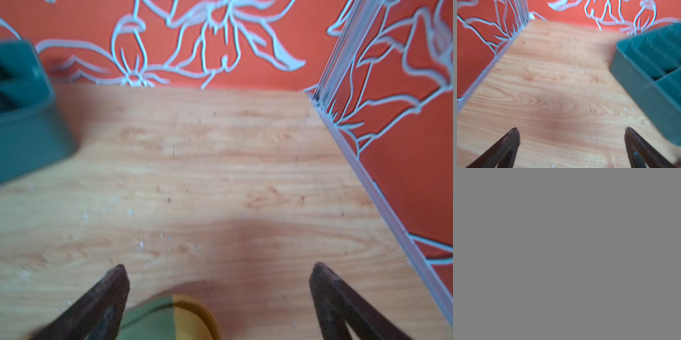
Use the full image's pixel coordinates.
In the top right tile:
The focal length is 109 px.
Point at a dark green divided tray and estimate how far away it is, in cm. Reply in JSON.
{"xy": [649, 95], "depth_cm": 22.1}
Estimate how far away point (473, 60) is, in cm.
30.6
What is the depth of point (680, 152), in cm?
21.2
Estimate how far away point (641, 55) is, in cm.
27.5
